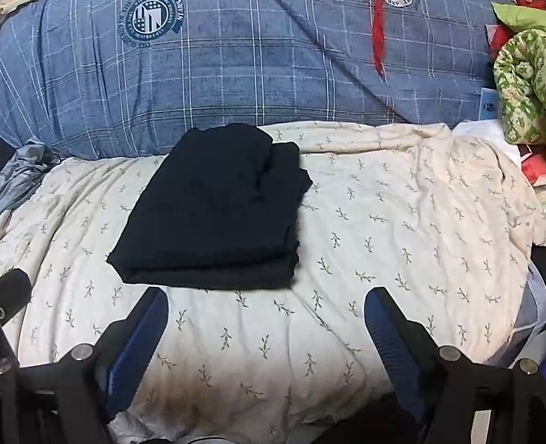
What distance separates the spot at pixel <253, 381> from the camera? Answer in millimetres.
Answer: 318 mm.
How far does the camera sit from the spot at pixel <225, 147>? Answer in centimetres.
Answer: The depth is 51.9 cm.
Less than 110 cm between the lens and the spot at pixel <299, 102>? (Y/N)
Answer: Y
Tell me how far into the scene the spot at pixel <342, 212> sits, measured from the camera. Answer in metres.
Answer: 0.483 m, roughly.
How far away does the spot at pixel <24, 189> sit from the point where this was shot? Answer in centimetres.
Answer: Looks like 52.6 cm.
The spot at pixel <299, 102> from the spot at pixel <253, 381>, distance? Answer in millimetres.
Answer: Approximately 585 mm.
